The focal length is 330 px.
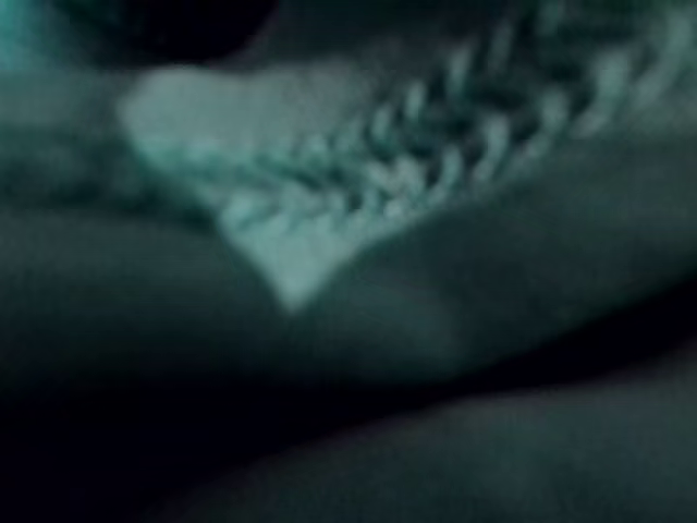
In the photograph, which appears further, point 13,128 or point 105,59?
point 105,59

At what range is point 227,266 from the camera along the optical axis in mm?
64

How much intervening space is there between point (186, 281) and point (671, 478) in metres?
0.100

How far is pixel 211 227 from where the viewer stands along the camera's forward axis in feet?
0.217

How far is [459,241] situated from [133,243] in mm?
61

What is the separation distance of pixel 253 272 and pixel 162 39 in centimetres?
5.7

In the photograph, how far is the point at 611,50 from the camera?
54 mm

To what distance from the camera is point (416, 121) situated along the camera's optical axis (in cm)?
6.3

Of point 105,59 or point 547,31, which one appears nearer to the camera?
point 547,31

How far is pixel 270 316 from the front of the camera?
2.48 inches

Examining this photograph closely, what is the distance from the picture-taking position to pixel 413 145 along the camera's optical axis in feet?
0.209

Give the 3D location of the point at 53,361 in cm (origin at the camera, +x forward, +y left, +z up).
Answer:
(5.1, 4.8, -1.4)

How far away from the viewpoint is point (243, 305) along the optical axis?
62 mm

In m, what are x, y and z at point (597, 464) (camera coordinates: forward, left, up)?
(0.067, -0.049, -0.040)

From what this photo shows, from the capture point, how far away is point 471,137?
62mm

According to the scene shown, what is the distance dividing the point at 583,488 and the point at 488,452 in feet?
0.059

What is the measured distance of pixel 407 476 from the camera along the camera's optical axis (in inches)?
2.75

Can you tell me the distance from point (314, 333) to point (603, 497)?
0.065 m

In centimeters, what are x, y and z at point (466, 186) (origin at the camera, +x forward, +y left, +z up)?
(6.6, -2.2, 1.7)

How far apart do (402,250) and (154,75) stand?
0.192 ft
